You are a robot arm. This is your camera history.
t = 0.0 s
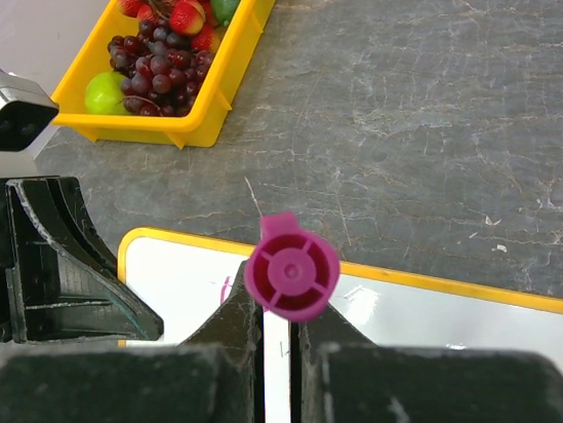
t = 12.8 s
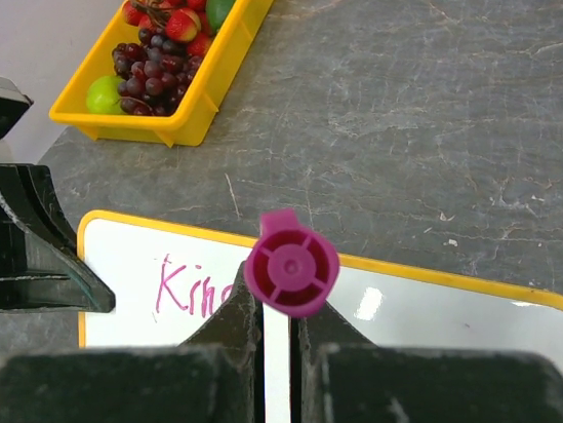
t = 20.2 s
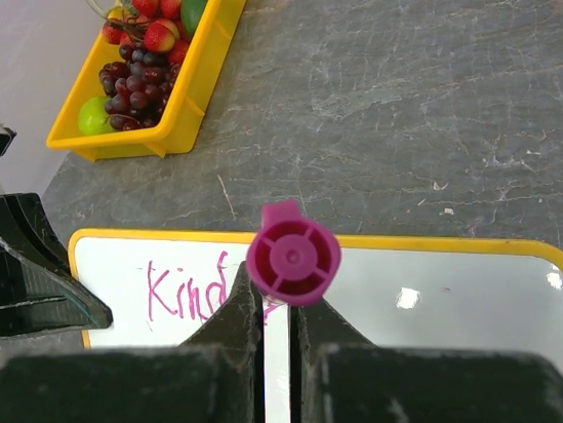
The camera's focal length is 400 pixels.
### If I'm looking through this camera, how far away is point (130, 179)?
54.7 centimetres

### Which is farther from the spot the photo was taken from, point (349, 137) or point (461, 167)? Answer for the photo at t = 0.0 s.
point (349, 137)

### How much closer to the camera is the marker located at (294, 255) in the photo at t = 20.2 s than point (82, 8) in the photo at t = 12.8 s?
58.5 centimetres

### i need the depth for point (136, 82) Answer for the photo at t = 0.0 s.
45.7 centimetres

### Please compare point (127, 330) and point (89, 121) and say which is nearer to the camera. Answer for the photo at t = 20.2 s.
point (127, 330)

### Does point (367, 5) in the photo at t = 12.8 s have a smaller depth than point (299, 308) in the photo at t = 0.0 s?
no

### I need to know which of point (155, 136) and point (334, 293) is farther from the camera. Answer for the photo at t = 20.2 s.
point (155, 136)

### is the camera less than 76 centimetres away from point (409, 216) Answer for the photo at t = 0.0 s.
yes

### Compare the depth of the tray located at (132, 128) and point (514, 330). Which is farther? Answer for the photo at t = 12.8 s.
the tray located at (132, 128)

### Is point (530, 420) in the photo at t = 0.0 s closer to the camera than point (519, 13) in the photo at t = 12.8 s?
yes

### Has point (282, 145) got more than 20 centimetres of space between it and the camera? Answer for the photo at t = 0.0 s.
yes

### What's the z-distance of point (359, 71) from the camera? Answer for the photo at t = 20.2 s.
42.9 centimetres

